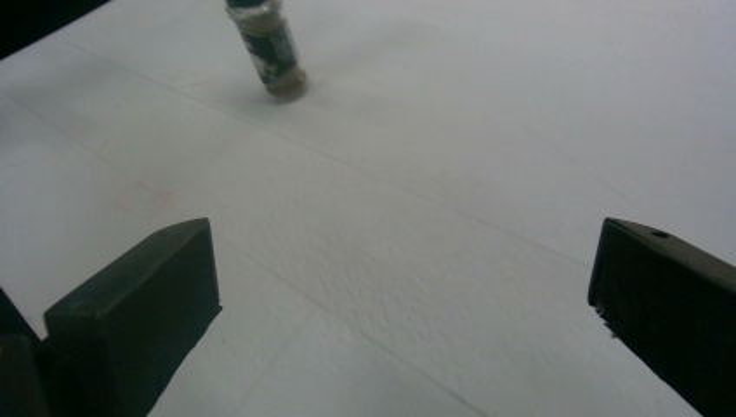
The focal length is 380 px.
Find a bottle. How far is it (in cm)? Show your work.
Pixel: (271, 52)
Edge pixels: (247, 49), (290, 36)
Apparent span = √((290 - 247)² + (49 - 36)²) = 45 px
Actual span ≈ 3.4 cm
Distance from the camera = focal length · actual span / apparent span = 380 · 3.4 / 45 = 28.7 cm
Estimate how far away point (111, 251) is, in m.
0.259
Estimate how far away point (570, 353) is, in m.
0.177
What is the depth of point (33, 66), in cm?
43.8
